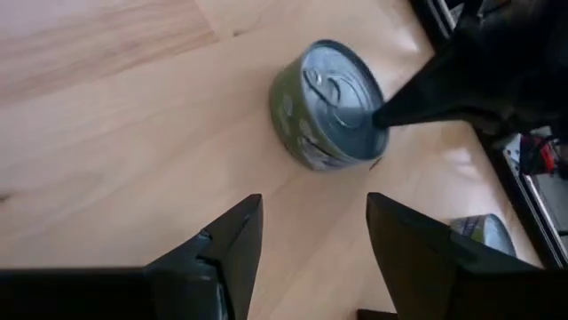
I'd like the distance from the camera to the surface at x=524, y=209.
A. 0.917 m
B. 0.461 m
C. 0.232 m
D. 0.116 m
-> B
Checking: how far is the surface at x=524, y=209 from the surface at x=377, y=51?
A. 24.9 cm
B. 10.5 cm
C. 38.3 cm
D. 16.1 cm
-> C
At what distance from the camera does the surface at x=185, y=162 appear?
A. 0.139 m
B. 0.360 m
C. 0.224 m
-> A
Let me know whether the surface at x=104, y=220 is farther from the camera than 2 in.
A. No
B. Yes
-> B
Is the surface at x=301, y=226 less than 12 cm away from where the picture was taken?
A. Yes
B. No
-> B
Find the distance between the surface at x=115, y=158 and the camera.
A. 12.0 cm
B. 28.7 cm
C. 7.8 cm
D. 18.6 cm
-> A
